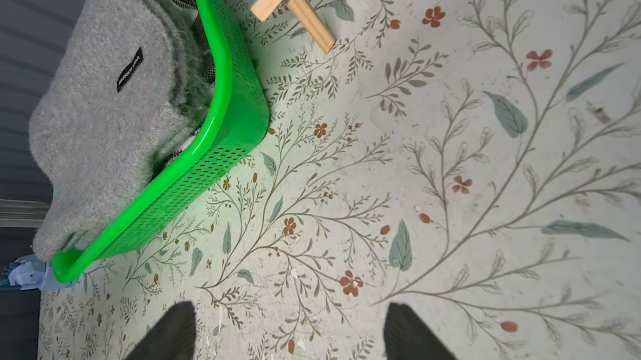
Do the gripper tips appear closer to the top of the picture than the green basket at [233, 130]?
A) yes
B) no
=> B) no
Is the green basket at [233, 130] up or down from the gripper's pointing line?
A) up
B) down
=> B) down
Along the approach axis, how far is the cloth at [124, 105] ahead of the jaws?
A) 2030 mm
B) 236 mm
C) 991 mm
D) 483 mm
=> B) 236 mm
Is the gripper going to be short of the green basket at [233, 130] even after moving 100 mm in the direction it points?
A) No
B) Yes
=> B) Yes
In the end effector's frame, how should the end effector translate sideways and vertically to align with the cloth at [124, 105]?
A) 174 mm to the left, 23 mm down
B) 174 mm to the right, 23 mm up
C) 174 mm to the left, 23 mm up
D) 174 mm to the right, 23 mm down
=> A) 174 mm to the left, 23 mm down
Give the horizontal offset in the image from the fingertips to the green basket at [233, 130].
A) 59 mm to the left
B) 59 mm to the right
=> A) 59 mm to the left
